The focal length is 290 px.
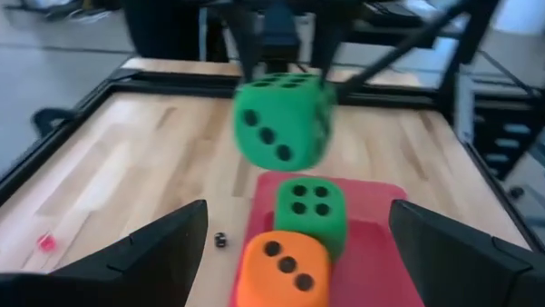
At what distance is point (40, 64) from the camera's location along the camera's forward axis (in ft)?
8.767

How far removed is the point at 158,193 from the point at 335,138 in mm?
322

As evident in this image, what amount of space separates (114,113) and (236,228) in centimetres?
37.9

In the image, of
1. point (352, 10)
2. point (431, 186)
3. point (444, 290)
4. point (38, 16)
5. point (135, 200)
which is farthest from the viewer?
point (38, 16)

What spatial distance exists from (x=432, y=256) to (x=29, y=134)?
8.023ft

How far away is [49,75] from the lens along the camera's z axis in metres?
2.521

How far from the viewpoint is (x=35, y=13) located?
371.2 cm

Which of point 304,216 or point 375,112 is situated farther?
point 375,112

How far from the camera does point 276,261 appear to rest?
269 mm

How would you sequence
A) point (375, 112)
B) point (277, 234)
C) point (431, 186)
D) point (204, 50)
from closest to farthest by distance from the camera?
1. point (277, 234)
2. point (431, 186)
3. point (375, 112)
4. point (204, 50)

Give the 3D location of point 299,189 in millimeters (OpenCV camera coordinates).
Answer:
(32, 42, 347)

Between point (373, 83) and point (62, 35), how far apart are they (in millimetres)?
3703

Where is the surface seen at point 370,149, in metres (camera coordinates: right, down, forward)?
(0.177, -0.007, 0.530)

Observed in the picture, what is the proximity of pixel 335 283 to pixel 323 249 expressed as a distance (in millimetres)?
86

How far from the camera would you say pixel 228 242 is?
1.229ft

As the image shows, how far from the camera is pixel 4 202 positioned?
414mm

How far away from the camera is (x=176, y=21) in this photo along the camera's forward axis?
3.142ft

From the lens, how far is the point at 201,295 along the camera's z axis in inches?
12.67

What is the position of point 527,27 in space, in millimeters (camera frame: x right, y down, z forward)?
(3067, -1511, 3510)

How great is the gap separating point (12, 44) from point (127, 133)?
3.540m

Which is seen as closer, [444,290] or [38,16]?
[444,290]

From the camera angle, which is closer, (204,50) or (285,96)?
(285,96)

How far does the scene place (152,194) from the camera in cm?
43.3
